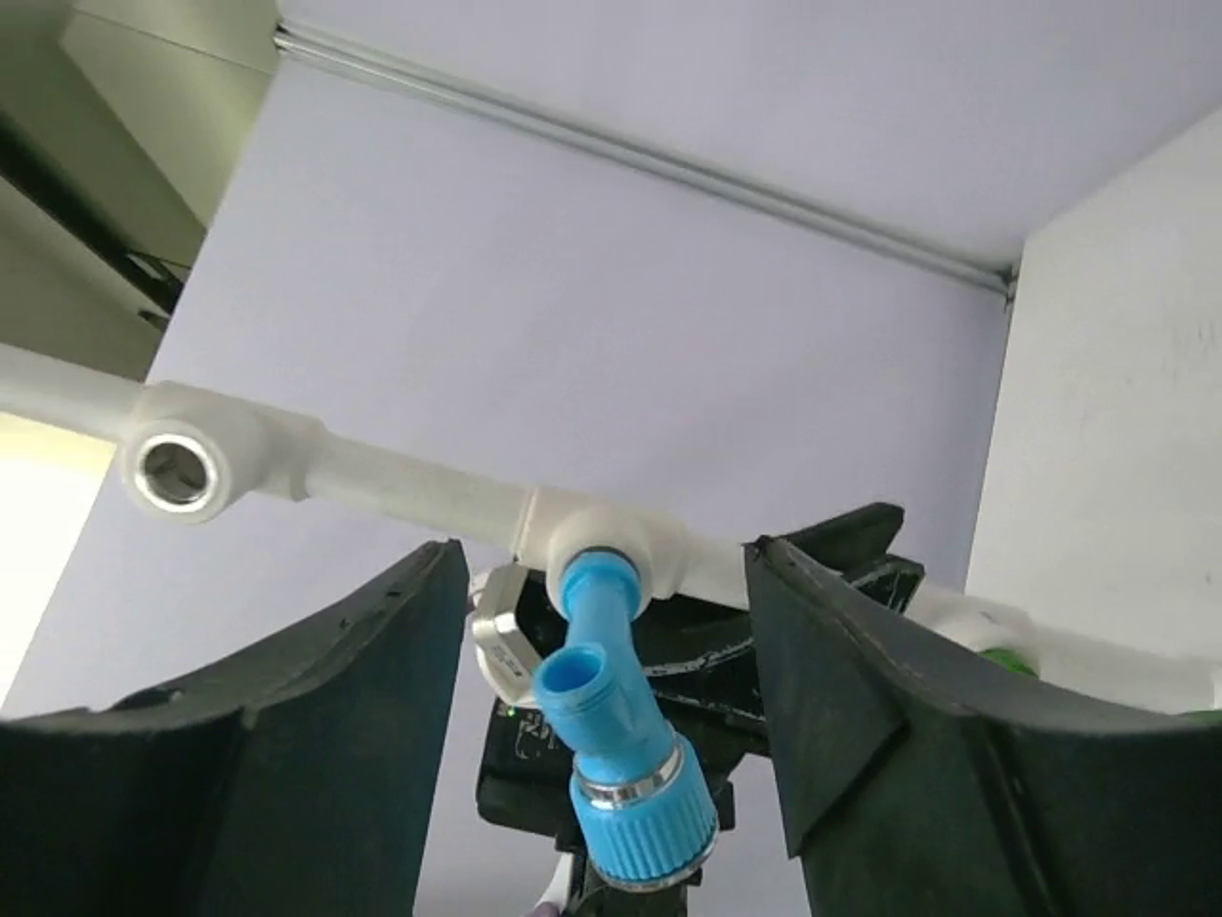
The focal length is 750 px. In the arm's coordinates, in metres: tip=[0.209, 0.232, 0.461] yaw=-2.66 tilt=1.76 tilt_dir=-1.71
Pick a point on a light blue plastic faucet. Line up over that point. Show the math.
Light blue plastic faucet: pixel (638, 788)
Spot straight below the gripper: right of the image
Error right in the image ≈ -0.069 m
Error up in the image ≈ 0.028 m
Image right, in the arm's axes = (cos(yaw), sin(yaw)) = (cos(-2.66), sin(-2.66)) = (-0.886, -0.463)
Image up, in the arm's axes = (-sin(yaw), cos(yaw)) = (0.463, -0.886)
Move = error right · image right + error up · image up = -0.069 · (-0.886, -0.463) + 0.028 · (0.463, -0.886) = (0.074, 0.007) m
Target = tip + move = (0.209, 0.232) + (0.074, 0.007) = (0.283, 0.239) m
Length of the move = √(0.074² + 0.007²) = 0.074 m
Lined up before the move (within 0.02 m)? 0.074 ≥ 0.02, so no
